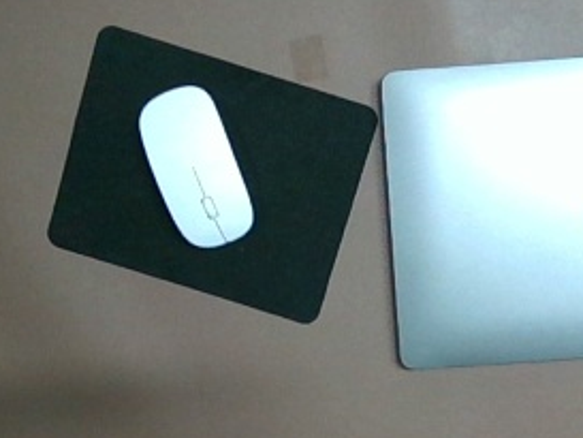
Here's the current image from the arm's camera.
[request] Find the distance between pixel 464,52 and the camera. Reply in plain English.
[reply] Estimated at 59.1 centimetres.
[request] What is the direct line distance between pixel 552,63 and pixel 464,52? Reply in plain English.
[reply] Looks like 6.1 centimetres.
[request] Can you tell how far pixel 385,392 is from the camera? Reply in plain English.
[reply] That's 60.1 centimetres.
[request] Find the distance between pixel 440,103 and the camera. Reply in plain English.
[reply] I'd say 58.7 centimetres.
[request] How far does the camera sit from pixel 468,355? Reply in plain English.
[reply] Somewhere near 58.8 centimetres.
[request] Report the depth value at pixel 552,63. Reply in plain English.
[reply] Estimated at 57.9 centimetres.
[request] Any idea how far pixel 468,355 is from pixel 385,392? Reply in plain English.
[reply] Roughly 6.7 centimetres.
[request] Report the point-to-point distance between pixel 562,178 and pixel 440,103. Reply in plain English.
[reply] Roughly 10.0 centimetres in a straight line.
